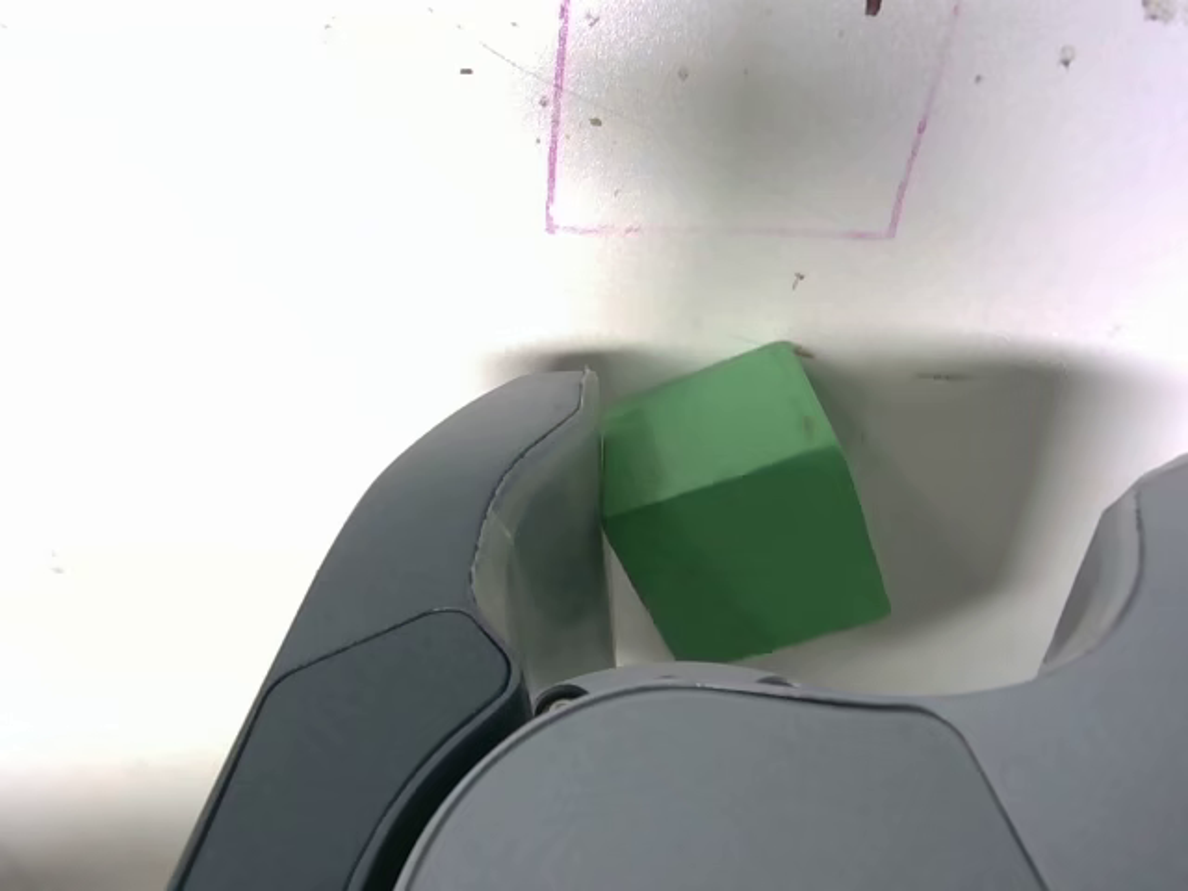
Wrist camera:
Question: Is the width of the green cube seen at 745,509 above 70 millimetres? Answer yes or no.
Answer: No.

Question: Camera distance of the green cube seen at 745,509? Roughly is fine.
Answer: Maybe 0.12 metres.

